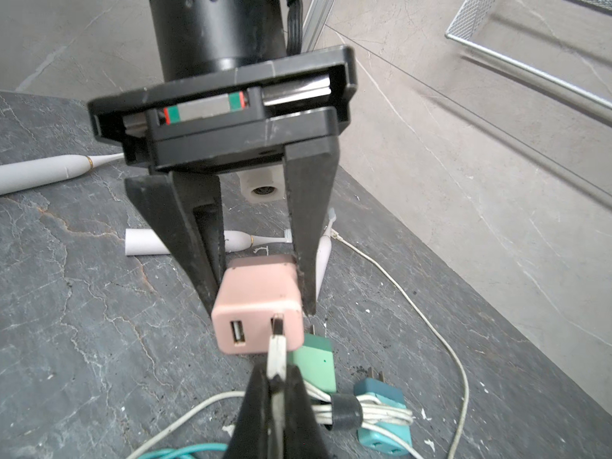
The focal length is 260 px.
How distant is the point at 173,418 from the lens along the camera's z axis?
17.4cm

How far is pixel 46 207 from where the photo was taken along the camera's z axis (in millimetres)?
226

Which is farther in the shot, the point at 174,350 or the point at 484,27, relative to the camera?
the point at 484,27

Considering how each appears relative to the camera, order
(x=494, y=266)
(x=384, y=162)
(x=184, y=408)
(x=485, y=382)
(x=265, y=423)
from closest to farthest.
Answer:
(x=265, y=423) < (x=184, y=408) < (x=485, y=382) < (x=494, y=266) < (x=384, y=162)

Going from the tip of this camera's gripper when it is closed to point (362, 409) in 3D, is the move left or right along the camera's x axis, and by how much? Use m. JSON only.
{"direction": "right", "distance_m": 0.056}

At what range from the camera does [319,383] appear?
0.22 meters

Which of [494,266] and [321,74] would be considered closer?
[321,74]

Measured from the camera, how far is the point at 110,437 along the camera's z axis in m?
0.15

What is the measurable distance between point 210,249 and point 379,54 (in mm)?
633

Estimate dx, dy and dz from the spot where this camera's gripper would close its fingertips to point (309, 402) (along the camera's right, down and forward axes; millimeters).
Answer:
(11, -5, -21)

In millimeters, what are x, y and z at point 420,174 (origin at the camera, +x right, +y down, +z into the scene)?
(240, -110, 580)

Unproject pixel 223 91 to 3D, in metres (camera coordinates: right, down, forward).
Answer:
(-0.028, -0.043, 0.084)

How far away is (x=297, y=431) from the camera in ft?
0.21

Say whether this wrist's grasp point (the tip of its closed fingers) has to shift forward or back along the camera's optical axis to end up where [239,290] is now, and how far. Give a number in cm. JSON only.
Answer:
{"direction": "forward", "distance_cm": 2.1}

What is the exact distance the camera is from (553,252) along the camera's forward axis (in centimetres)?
47.2

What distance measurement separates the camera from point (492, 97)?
490 mm

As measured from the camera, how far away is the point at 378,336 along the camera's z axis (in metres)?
0.33

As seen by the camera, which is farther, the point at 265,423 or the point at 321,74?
the point at 321,74

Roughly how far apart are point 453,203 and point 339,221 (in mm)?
248

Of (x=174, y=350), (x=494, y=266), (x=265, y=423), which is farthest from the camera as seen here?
(x=494, y=266)

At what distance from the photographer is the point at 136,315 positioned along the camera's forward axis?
0.671 feet

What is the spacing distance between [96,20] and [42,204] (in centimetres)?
34.3

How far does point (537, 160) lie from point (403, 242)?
0.24m

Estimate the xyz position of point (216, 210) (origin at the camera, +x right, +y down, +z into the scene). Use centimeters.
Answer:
(-4.9, -0.9, 13.5)

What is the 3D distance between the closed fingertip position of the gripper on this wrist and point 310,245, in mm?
47

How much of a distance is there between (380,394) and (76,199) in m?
0.35

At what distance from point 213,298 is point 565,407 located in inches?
21.66
